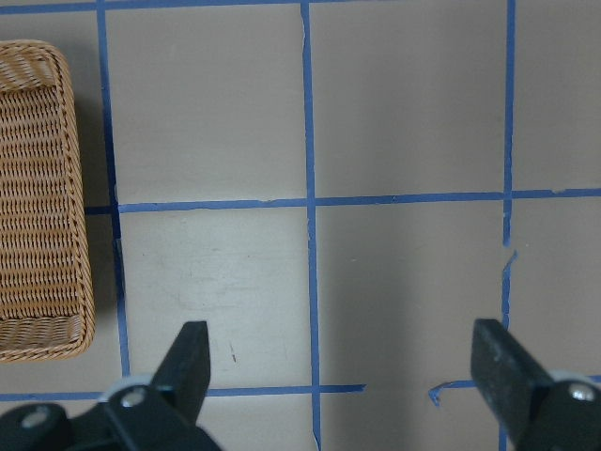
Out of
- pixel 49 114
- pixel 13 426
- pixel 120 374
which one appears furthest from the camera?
pixel 120 374

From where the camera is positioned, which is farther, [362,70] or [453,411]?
[453,411]

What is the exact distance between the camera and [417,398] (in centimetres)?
55.6

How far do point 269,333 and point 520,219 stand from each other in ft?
1.11

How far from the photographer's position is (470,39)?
0.51m

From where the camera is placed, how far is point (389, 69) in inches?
20.36

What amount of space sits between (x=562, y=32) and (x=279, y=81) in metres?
0.34

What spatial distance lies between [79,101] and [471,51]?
1.531 ft

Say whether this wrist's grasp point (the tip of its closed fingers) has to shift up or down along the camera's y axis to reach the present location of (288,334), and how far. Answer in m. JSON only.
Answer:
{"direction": "down", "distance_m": 0.098}

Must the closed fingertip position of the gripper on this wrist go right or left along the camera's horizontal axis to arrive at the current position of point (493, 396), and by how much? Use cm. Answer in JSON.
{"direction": "right", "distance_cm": 4.2}

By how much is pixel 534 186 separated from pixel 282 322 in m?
0.35

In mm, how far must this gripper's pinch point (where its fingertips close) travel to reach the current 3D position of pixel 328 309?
391

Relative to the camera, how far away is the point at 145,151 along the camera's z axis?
524 mm

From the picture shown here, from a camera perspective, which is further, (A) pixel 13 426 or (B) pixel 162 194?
(B) pixel 162 194

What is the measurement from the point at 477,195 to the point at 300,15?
0.30 meters

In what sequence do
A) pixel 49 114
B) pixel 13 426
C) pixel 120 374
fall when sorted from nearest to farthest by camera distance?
pixel 13 426, pixel 49 114, pixel 120 374

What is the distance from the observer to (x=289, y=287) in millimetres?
541

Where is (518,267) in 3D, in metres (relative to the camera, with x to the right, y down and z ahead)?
(0.260, 0.053, 0.541)

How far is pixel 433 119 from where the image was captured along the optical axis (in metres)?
0.52

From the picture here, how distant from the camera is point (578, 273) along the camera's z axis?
542 mm

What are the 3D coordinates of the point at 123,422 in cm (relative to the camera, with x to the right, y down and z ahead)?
(-3.8, 4.1, 9.1)

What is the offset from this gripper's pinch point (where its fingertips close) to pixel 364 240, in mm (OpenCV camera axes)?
(58, -19, 377)

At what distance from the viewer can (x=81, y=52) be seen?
51.3 cm

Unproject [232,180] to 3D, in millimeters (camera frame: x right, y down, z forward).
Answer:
(-91, -52, 528)

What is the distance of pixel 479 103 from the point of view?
52.2 centimetres

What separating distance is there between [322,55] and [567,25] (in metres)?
0.29

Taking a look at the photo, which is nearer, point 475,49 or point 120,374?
point 475,49
